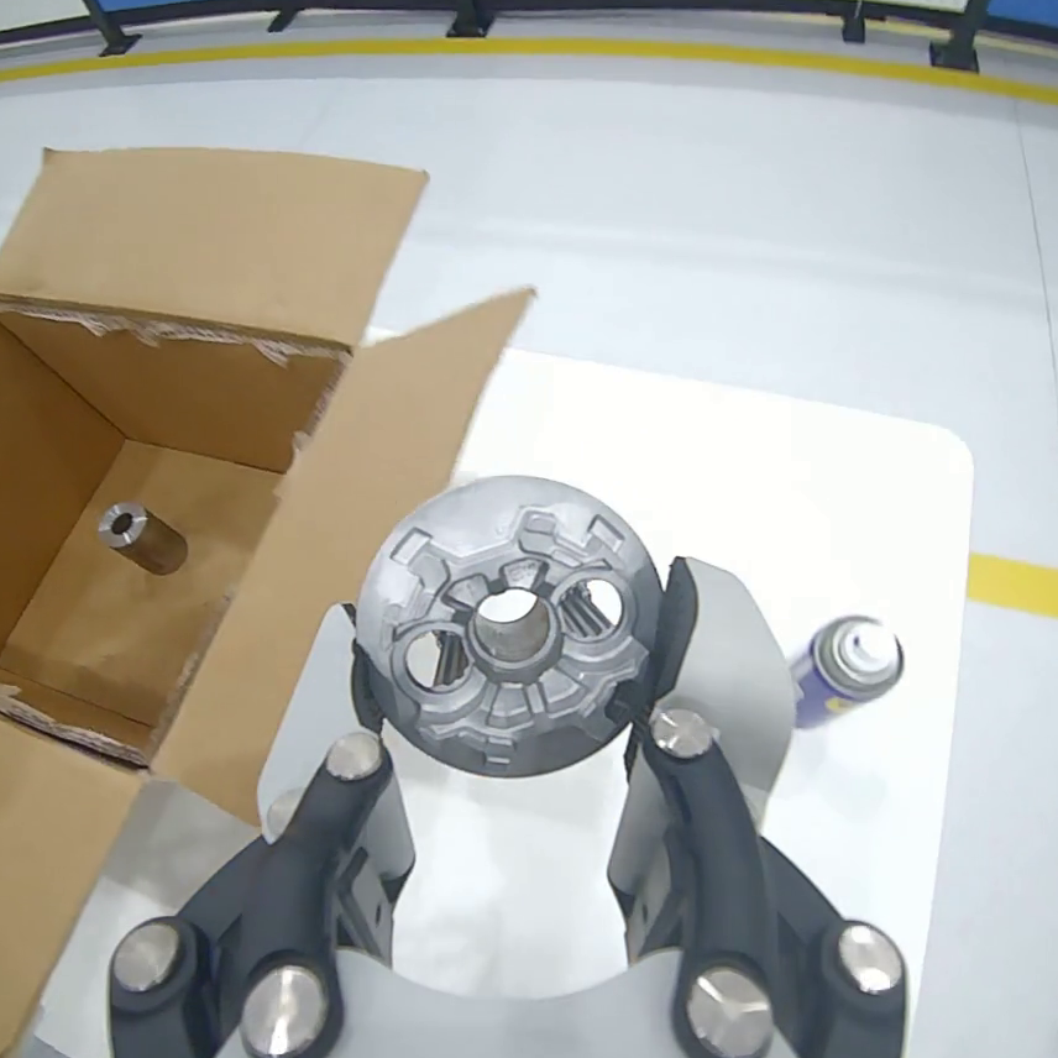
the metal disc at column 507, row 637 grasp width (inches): 2
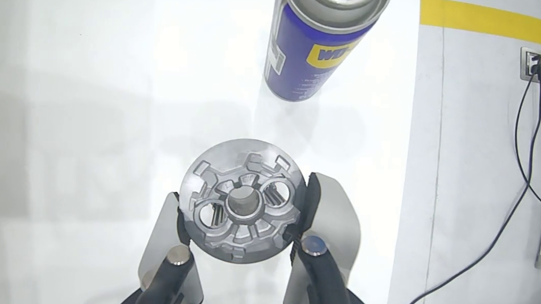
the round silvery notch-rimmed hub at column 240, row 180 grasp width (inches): 2
